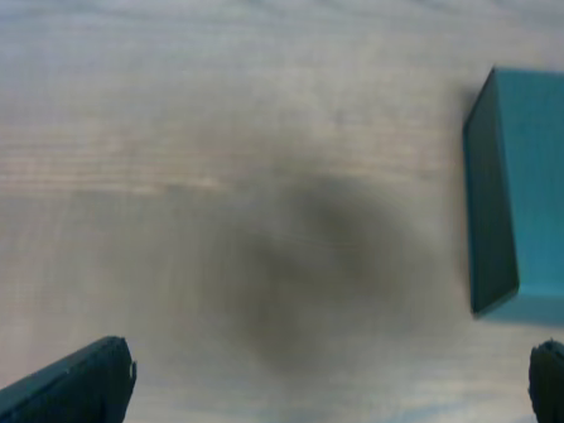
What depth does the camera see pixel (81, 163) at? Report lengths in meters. 0.390 meters.
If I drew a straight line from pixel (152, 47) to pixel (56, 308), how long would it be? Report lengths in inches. 10.9 inches.
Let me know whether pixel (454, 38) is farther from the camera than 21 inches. No.
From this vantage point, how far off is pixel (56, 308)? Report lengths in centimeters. 33.0 centimeters.
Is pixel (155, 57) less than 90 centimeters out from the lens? Yes.
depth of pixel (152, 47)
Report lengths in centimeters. 45.3 centimeters.
